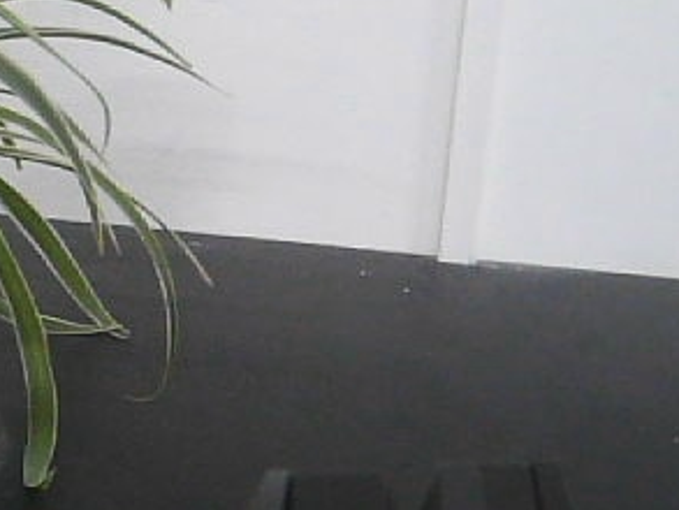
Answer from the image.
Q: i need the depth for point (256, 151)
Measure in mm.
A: 848 mm
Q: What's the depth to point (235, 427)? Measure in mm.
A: 577 mm
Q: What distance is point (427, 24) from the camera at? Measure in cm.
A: 81.1 cm
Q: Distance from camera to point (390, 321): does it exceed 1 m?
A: no
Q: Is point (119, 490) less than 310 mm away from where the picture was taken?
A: no
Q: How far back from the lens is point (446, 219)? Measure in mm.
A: 847 mm
